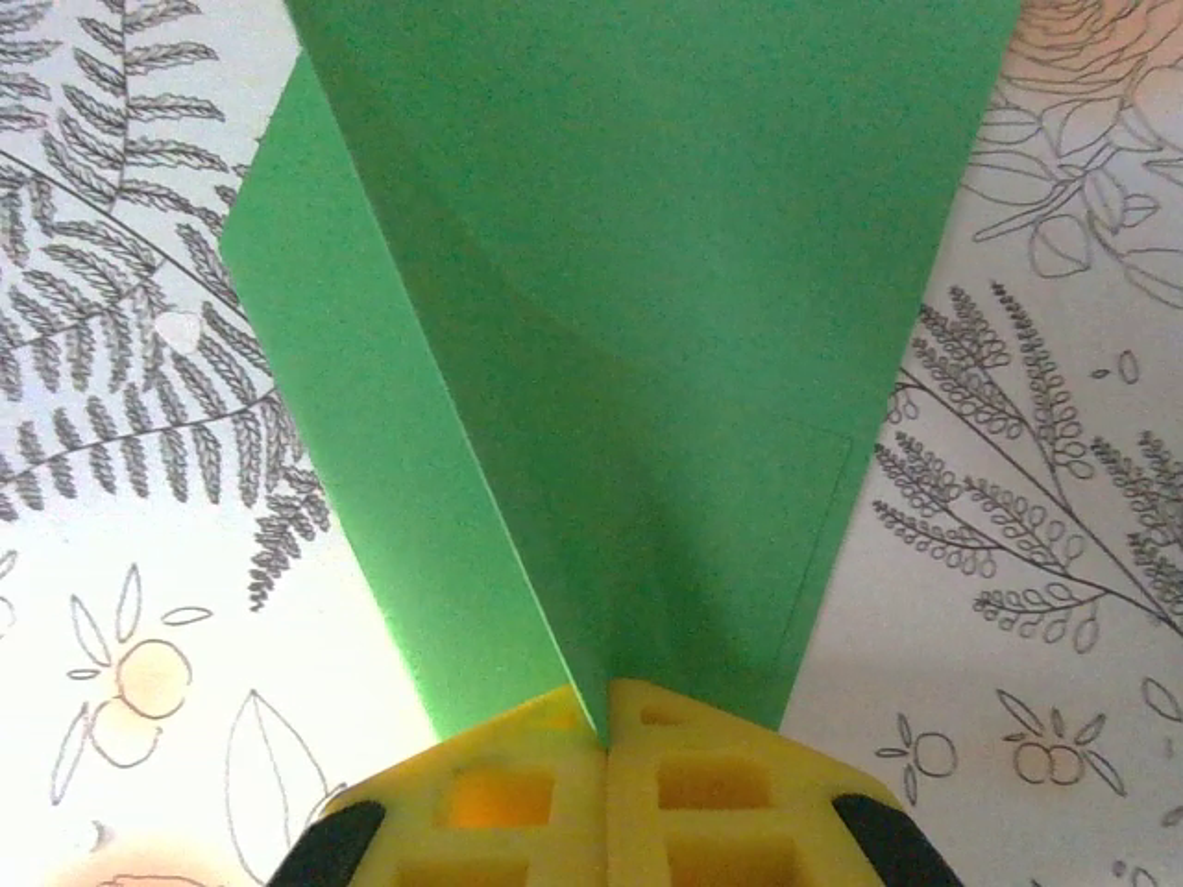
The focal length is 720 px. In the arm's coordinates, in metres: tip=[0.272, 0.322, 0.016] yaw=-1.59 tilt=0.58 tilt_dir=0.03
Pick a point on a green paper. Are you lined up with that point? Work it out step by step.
Green paper: pixel (581, 263)
Spot straight below the gripper: (606, 713)
Error right in the picture ~ -0.002 m
Error up in the picture ~ 0.061 m
Picture right, in the arm's axes = (cos(yaw), sin(yaw)) = (cos(-1.59), sin(-1.59)) = (-0.019, -1.000)
Picture up, in the arm's axes = (-sin(yaw), cos(yaw)) = (1.000, -0.019)
Move = error right * picture right + error up * picture up = -0.002 * (-0.019, -1.000) + 0.061 * (1.000, -0.019) = (0.061, 0.001) m
Target = tip + move = (0.272, 0.322) + (0.061, 0.001) = (0.333, 0.323) m
Length of the move = sqrt(0.061**2 + 0.001**2) = 0.061 m
Lined up (within 0.02 m)? 0.061 >= 0.02, so no
